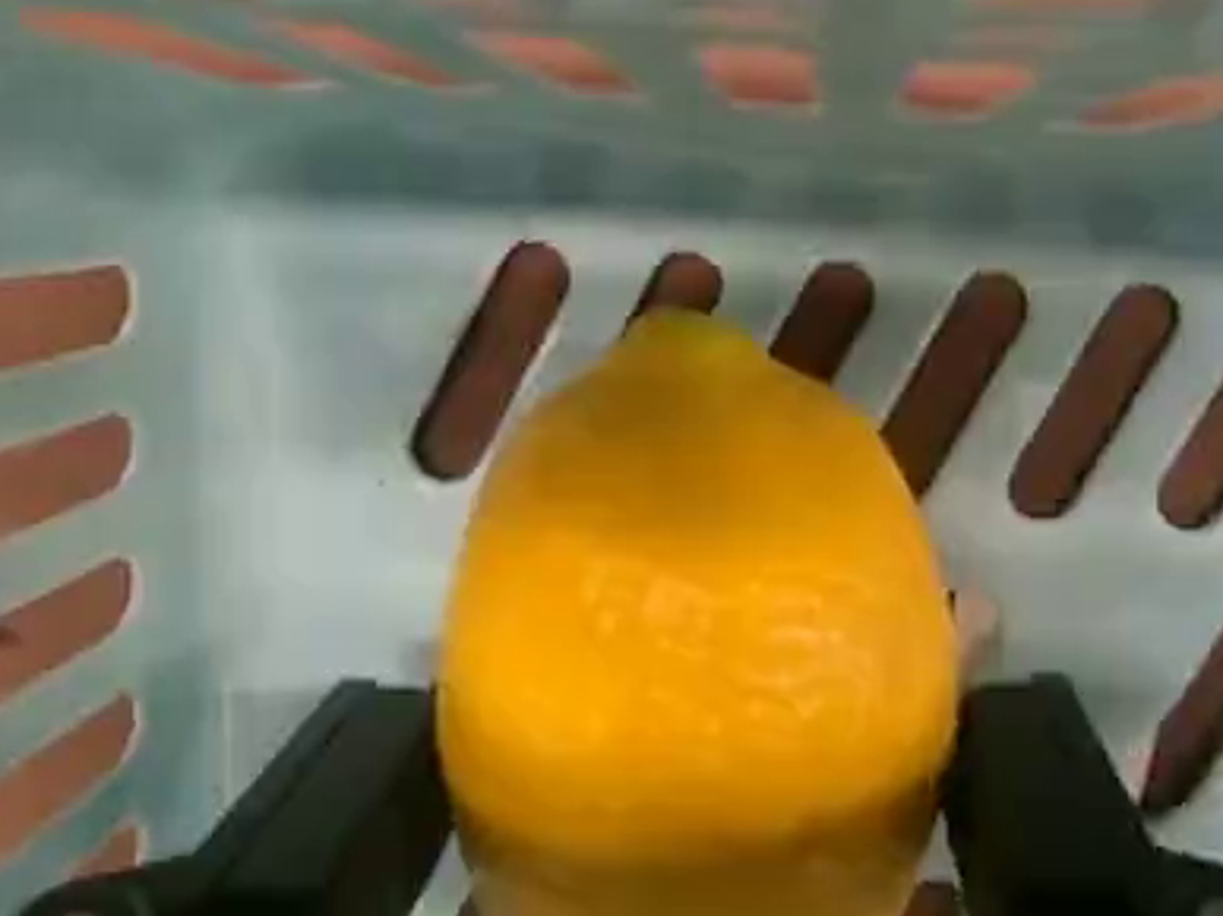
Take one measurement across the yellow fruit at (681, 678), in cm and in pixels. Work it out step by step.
True span: about 5.1 cm
Endpoints: (447, 624), (949, 740)
Span in the image = sqrt((949 - 447)^2 + (740 - 624)^2) = 515 px
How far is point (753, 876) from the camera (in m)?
0.110
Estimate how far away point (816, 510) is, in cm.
12.0
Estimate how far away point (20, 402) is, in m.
0.139
